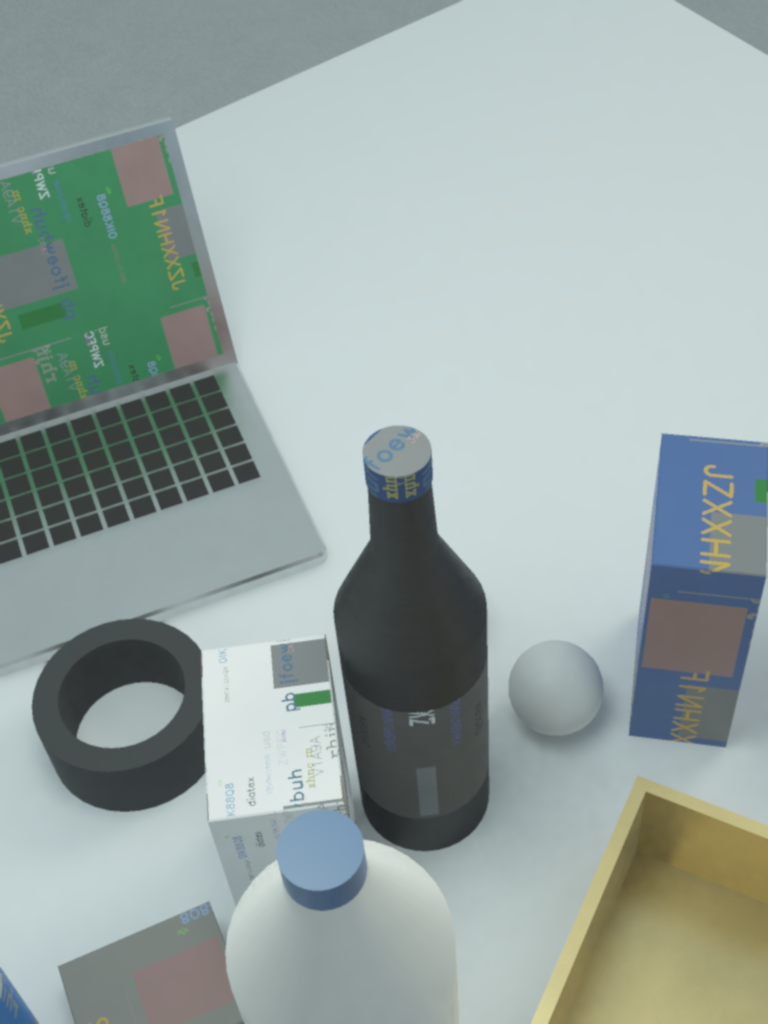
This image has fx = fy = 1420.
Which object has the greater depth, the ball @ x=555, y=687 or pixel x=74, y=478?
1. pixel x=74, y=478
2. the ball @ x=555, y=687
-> 1. pixel x=74, y=478
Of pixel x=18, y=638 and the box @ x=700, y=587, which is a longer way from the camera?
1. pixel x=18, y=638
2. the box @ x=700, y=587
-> 1. pixel x=18, y=638
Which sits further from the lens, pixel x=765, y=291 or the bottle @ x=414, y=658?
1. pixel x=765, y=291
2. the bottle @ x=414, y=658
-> 1. pixel x=765, y=291
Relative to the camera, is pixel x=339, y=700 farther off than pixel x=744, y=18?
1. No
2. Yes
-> 1. No
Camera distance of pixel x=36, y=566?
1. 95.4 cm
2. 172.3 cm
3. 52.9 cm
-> 1. 95.4 cm
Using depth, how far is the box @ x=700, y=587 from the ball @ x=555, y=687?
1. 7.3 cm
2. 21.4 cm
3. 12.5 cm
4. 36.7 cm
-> 3. 12.5 cm
